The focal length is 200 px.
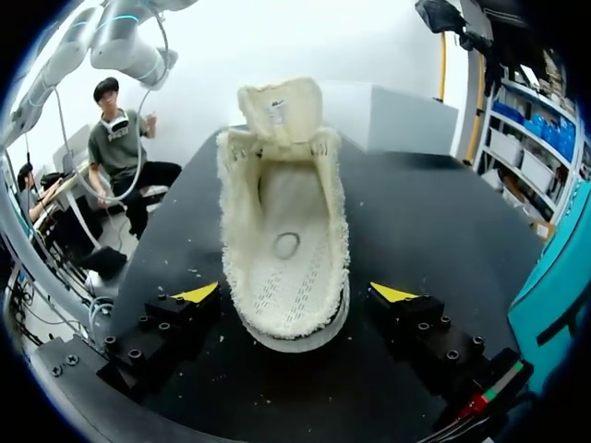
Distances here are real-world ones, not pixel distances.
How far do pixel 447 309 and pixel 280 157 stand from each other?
0.230m

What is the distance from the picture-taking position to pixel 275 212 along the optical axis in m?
0.205

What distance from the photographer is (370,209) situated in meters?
0.220

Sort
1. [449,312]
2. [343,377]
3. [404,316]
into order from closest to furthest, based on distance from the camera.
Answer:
1. [404,316]
2. [343,377]
3. [449,312]

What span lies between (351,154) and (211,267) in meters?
0.319

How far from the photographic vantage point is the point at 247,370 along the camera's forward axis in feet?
0.314

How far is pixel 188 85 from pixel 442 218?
1.669m

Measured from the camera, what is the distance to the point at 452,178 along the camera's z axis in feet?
0.956

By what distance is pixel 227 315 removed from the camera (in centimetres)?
12.8

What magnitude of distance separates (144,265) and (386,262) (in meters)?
0.246

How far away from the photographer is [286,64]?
1108 mm

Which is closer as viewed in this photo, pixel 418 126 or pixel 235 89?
pixel 418 126

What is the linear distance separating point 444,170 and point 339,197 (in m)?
0.364

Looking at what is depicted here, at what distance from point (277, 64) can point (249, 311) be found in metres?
1.560

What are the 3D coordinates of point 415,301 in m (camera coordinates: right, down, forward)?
(0.055, 0.038, 0.072)

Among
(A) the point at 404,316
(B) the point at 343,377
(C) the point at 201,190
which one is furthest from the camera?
(C) the point at 201,190

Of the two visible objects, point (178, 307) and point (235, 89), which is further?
point (235, 89)

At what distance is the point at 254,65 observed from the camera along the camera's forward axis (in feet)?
3.548

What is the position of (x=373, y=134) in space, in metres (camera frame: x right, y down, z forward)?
(0.156, -0.170, 0.347)

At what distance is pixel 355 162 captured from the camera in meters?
0.327

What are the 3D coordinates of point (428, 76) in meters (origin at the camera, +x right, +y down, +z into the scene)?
(1.280, -1.377, 1.166)

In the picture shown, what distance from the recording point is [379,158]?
0.346 m

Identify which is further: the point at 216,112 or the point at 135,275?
the point at 216,112
